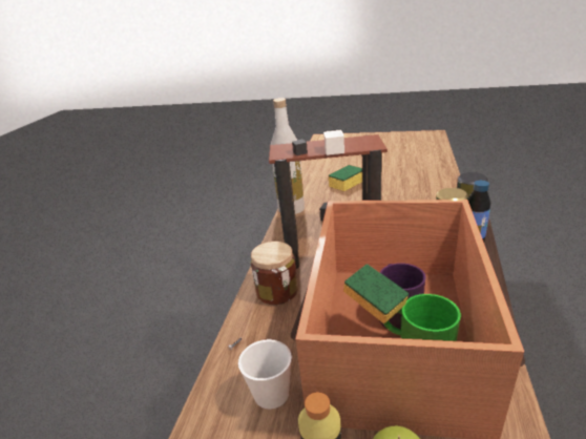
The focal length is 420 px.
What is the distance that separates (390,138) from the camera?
5.397 ft

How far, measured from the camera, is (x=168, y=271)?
216.9 cm

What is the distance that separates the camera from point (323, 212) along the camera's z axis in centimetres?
110.2

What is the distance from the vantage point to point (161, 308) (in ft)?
6.26

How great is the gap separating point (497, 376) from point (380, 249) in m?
0.40

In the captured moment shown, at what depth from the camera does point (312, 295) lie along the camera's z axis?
22.86 inches

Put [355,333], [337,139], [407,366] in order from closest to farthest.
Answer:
[407,366] → [355,333] → [337,139]

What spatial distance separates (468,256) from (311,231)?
44.7cm

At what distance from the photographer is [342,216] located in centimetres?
83.5

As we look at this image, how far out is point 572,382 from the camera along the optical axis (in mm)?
1345

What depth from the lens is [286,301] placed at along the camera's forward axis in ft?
2.72

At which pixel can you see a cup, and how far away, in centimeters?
(267, 366), 65.4 centimeters

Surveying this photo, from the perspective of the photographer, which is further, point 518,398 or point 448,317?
point 448,317

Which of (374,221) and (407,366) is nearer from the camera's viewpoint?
(407,366)

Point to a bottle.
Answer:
(320, 435)

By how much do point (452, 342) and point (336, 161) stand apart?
1.07m

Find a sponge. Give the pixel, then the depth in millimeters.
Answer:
[375, 293], 652 millimeters

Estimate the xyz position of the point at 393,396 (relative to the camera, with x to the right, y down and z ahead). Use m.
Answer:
(0.130, 0.229, 0.530)

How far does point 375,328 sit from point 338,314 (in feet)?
0.25

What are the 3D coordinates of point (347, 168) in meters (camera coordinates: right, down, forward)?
(0.169, -0.157, 1.316)
